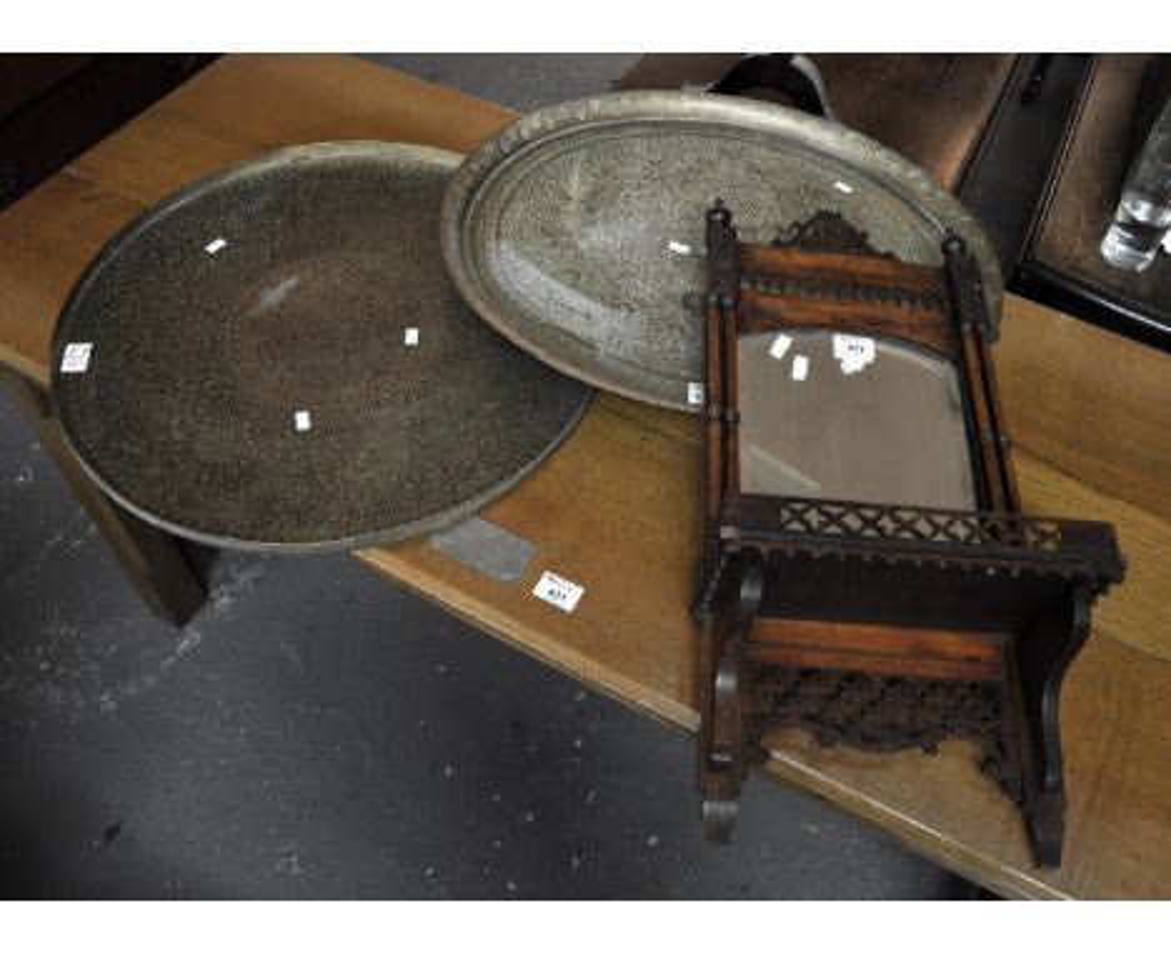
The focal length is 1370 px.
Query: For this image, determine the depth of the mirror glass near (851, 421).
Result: 49.4 inches, roughly.
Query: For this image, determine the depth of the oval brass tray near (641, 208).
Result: 57.4 inches, roughly.
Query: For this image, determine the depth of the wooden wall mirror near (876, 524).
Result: 43.0 inches, roughly.
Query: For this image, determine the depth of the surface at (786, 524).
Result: 42.7 inches, roughly.
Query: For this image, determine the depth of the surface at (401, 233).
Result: 58.6 inches, roughly.
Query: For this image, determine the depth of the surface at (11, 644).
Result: 71.9 inches, roughly.
